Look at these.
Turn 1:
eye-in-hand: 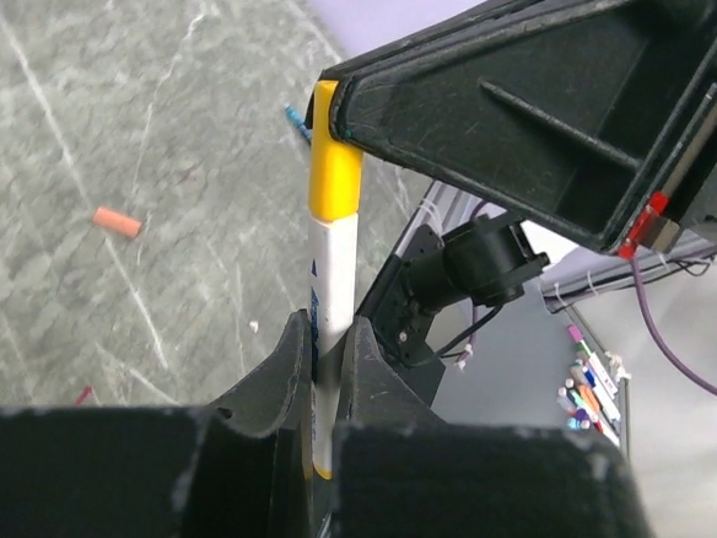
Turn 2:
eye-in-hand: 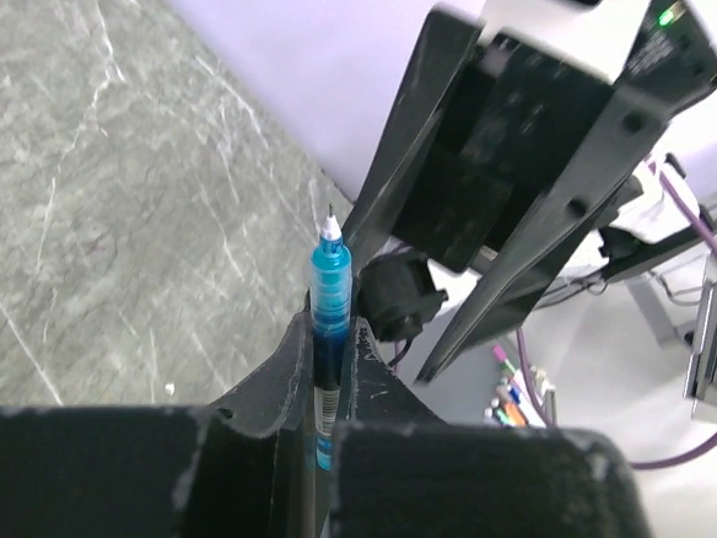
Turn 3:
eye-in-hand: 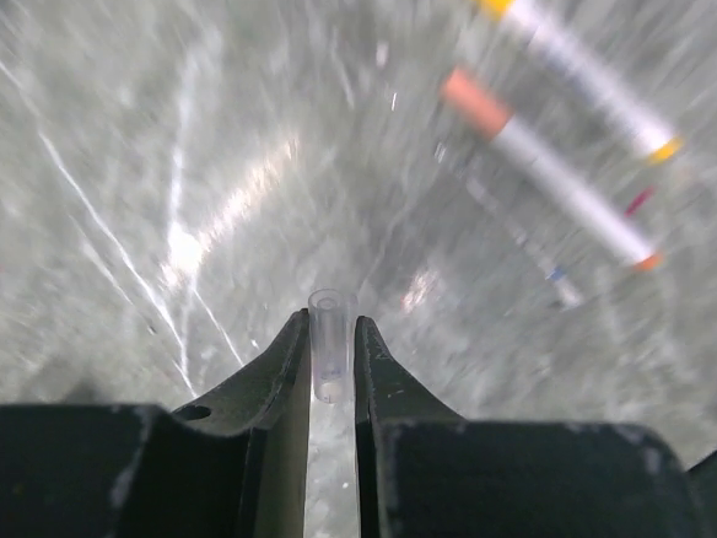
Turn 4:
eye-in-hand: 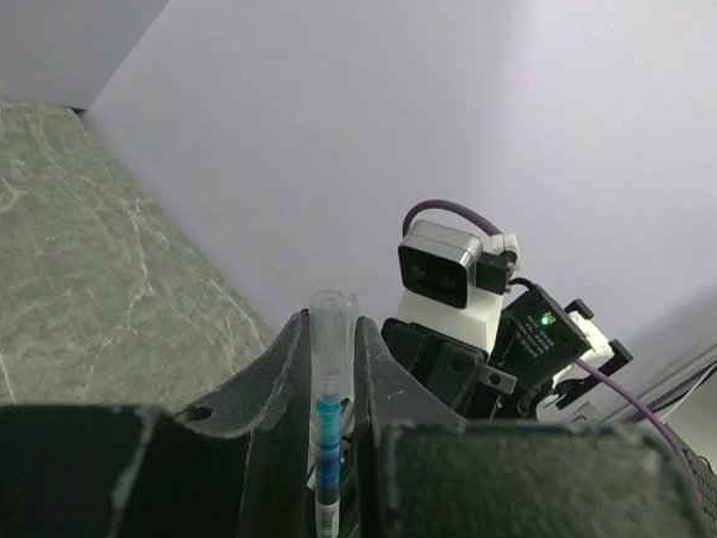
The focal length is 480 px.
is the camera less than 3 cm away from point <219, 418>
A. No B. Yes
A
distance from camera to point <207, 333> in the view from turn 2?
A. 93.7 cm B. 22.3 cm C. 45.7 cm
C
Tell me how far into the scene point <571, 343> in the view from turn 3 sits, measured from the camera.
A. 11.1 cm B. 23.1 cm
B
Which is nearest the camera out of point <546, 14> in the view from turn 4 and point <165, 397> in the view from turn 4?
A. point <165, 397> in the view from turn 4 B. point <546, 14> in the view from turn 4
A
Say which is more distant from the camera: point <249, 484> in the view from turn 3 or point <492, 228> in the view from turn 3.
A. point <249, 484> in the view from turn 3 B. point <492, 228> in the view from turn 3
B
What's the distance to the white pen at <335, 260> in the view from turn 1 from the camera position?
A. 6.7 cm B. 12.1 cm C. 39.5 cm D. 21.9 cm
B
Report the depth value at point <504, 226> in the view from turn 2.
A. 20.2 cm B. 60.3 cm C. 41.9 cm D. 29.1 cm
A
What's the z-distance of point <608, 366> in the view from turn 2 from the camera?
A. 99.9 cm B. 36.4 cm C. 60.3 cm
A
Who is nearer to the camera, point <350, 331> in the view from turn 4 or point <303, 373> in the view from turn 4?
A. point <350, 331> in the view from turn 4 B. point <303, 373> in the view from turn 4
B
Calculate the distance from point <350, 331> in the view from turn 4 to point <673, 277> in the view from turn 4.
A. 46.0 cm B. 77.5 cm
B
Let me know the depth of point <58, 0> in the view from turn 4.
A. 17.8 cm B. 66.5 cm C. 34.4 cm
B
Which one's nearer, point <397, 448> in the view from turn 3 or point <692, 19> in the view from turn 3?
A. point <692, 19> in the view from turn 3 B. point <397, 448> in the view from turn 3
B
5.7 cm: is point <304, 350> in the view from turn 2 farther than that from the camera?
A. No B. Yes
B
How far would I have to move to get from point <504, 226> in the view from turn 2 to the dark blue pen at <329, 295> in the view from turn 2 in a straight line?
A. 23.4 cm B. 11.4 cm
B
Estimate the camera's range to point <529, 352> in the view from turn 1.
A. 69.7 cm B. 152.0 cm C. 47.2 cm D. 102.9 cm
A
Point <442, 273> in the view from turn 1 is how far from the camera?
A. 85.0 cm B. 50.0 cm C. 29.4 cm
B
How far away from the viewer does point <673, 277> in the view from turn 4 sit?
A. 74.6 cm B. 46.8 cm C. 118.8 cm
A
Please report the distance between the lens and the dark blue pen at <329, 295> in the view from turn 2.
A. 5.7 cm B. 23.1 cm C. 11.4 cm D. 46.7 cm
C
